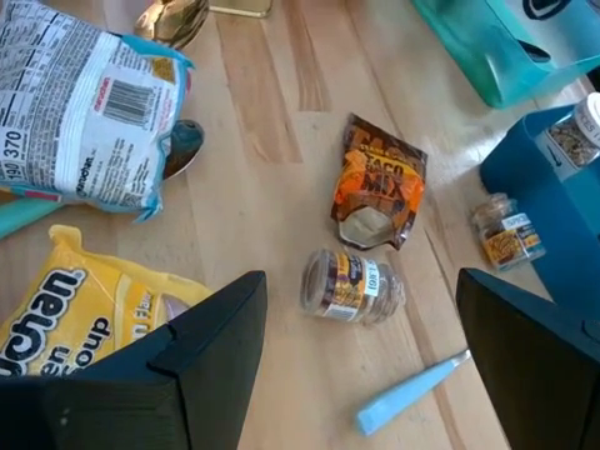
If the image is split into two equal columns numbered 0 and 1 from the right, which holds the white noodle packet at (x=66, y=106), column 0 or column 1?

column 1

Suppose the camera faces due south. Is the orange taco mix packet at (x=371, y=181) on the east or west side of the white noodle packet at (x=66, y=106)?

west

